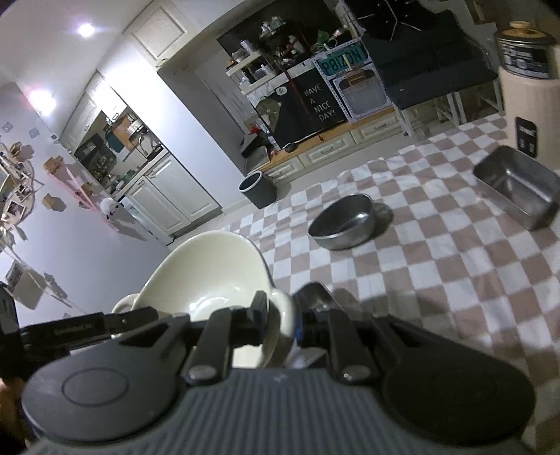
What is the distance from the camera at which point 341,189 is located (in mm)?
516

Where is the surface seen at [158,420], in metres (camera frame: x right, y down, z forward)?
(-0.024, 0.036, 0.038)

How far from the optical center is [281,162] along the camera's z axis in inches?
84.36

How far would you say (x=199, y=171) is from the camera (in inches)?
89.01

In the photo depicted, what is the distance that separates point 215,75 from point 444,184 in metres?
2.34

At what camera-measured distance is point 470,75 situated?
1.09 meters

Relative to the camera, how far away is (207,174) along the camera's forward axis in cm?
227.8

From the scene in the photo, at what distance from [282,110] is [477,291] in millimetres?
1979

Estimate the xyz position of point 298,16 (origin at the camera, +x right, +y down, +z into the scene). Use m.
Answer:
(0.144, -1.741, 1.493)

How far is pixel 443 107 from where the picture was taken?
1.46 metres

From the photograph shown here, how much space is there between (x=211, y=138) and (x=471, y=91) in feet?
6.98

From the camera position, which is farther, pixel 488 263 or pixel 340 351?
pixel 488 263

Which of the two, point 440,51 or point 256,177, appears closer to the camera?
point 440,51

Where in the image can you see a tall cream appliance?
(525,70)

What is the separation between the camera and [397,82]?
1.45m

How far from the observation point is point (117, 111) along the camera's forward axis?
183.9 cm

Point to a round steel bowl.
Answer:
(345, 224)

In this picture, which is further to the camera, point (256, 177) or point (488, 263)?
point (256, 177)

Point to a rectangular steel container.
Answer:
[518,189]

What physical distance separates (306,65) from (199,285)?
6.212 ft
